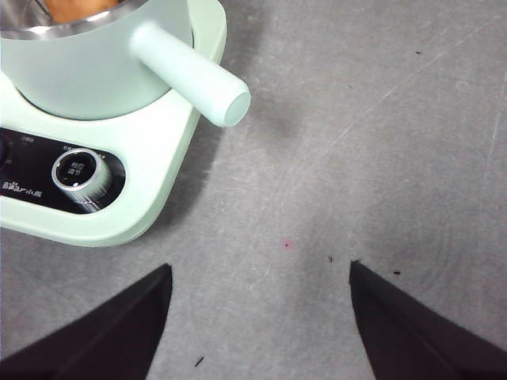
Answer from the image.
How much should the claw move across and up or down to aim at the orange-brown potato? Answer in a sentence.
In the wrist camera view, aligning the jaws with the orange-brown potato takes a move of 0.139m left and 0.096m up.

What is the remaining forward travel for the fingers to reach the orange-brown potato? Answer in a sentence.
In the pointing direction, the distance still to close between the jaws and the orange-brown potato is 0.173m.

